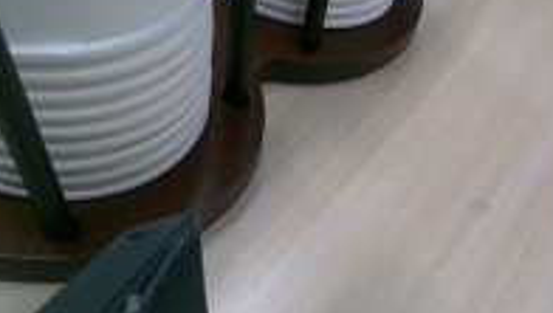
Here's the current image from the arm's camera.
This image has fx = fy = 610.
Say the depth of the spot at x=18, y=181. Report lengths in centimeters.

15.6

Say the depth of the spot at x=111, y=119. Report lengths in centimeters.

14.4

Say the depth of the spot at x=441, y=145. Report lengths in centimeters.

20.5

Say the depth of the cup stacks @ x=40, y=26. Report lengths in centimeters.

12.5

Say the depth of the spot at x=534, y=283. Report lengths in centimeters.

17.1

